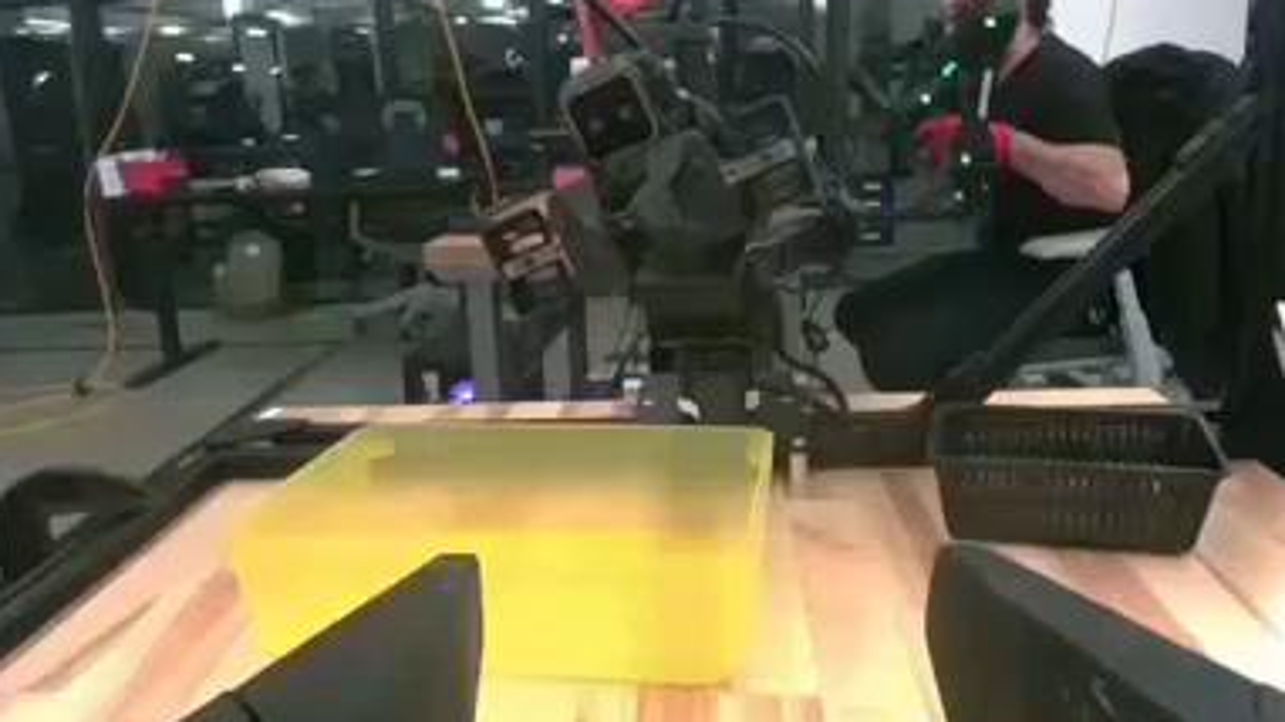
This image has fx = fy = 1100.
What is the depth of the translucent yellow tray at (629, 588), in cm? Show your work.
Real size ≈ 24.9 cm
Edge pixels: (230, 542), (763, 558)
Size in pixels = √((763 - 230)² + (558 - 542)²) = 533 px
Depth = focal length × real size / size in pixels = 1100 × 24.9 / 533 = 51.4 cm
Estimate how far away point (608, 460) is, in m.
0.663
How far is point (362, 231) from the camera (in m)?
4.349
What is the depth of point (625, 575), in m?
0.475
